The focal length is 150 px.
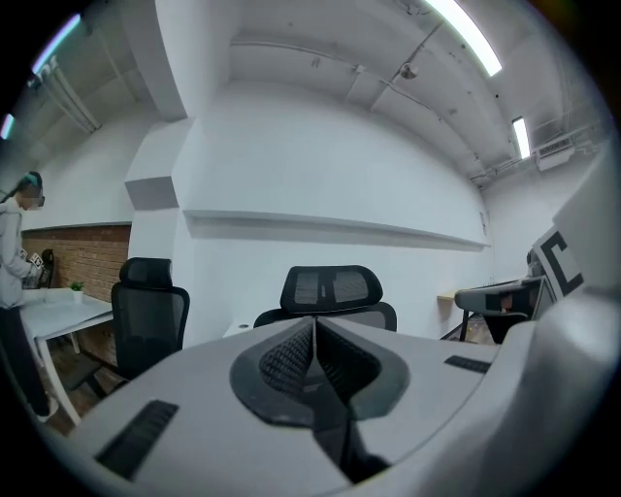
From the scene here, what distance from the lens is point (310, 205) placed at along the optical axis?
932 millimetres

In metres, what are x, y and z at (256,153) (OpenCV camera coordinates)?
(-0.378, -0.646, 0.884)

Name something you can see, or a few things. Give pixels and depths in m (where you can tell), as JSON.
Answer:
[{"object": "chair", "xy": [330, 292], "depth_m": 0.494}, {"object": "person", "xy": [15, 273]}]

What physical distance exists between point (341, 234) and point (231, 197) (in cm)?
80.8

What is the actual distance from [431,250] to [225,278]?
2.011m

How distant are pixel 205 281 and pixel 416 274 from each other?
182.9cm

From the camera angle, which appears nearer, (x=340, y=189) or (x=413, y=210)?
(x=340, y=189)

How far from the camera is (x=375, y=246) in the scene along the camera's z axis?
3.897 ft

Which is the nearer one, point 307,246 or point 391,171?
point 307,246

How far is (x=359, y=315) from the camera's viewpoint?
19.25 inches

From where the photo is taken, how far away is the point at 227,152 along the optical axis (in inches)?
32.65

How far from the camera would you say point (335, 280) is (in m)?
0.523

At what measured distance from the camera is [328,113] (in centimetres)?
113.1

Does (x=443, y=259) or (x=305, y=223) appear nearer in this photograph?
(x=305, y=223)

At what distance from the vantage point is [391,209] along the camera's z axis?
44.42 inches

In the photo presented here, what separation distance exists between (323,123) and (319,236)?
1.032 metres

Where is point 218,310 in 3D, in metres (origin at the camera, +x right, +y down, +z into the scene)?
(-0.608, 0.419, 0.828)

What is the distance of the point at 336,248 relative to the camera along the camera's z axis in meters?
1.090
